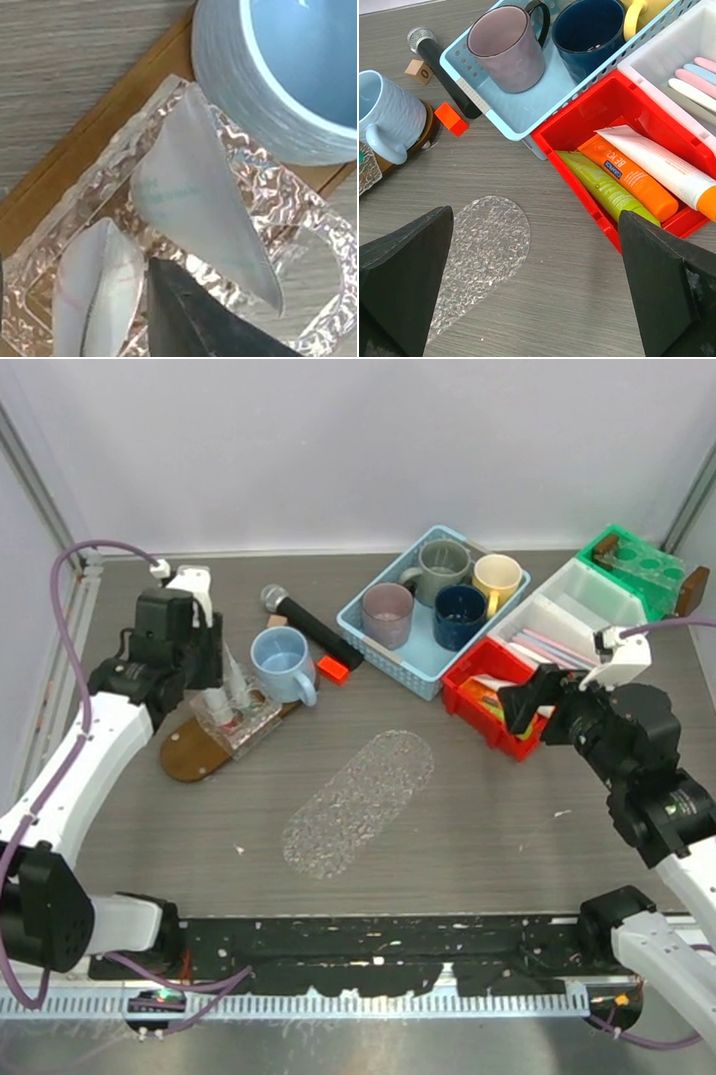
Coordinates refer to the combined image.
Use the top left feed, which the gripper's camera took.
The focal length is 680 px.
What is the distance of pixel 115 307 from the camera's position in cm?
13.6

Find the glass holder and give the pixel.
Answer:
[335, 266]

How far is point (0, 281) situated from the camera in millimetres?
137

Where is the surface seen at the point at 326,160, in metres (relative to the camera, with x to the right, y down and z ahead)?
(0.054, -0.007, 0.265)

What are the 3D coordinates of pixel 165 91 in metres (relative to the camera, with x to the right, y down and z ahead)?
(-0.005, -0.028, 0.218)

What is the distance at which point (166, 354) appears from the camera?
0.365 feet

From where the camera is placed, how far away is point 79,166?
0.300 metres

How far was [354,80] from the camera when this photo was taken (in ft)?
0.999

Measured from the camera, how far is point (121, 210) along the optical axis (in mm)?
214

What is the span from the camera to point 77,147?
0.297 m

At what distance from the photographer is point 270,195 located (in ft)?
0.727
